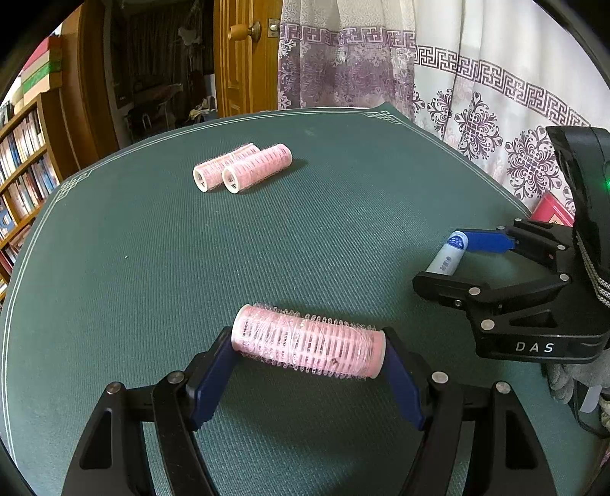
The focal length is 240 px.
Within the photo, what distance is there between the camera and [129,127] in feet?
5.796

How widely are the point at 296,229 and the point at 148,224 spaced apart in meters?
0.137

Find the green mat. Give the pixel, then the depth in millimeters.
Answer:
(305,236), 176 millimeters

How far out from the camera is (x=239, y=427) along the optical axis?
9.3 centimetres

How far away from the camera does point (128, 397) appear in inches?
2.26

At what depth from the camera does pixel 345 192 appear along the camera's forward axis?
0.217 meters

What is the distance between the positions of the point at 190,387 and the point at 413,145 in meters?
0.430

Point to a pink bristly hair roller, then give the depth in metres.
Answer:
[309, 350], 0.099 metres

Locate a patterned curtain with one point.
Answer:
[476, 95]

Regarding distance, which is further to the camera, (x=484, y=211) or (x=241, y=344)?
(x=484, y=211)

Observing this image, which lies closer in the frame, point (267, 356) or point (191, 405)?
point (191, 405)

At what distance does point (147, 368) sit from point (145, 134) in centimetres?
316.2

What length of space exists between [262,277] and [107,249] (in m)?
0.154

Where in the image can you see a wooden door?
(244, 57)

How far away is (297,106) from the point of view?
19.18 inches

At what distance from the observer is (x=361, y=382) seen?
0.112m

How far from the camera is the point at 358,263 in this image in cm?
16.3

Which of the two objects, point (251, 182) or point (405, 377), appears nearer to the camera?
point (405, 377)

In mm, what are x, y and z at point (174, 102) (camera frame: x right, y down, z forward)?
(-1746, -2162, 2103)

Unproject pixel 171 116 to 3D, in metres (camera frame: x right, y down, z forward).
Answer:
(-1.785, -1.983, 2.194)

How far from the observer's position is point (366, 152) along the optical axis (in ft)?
0.934
